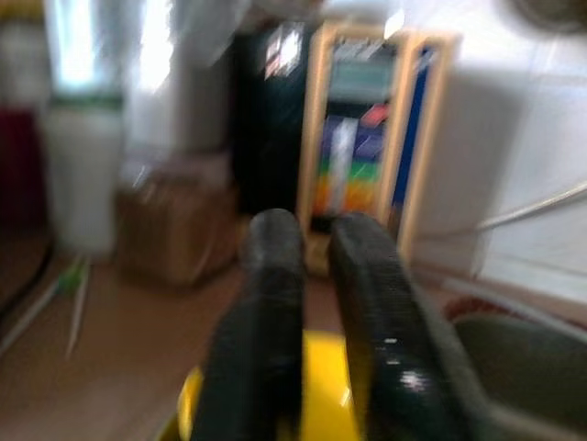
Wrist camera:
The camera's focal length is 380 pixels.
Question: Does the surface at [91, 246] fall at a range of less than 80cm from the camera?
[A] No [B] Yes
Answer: B

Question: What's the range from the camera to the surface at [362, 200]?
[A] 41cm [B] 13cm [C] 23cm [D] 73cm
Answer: A

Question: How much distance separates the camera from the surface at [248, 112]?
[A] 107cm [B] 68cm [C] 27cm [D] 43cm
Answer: D

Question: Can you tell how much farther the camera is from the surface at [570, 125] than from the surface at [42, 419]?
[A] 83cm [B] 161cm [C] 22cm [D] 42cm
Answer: C

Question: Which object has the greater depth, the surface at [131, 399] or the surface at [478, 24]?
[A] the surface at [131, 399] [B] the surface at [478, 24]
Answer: B

